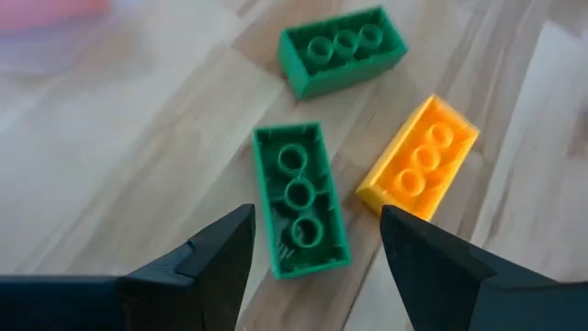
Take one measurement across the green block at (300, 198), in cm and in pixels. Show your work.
Real size ~ 3.2 cm
Edge pixels: (263, 204), (335, 193)
Size in the image = sqrt((335 - 263)**2 + (204 - 193)**2) = 73 px
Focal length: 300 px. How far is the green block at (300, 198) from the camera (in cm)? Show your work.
Distance = focal length * real size / size in the image = 300 * 3.2 / 73 = 13.2 cm
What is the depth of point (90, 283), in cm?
3.5
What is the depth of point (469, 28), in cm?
20.9
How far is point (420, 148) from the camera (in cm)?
14.7
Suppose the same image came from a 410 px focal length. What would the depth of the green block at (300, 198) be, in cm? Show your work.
Distance = focal length * real size / size in the image = 410 * 3.2 / 73 = 18.0 cm
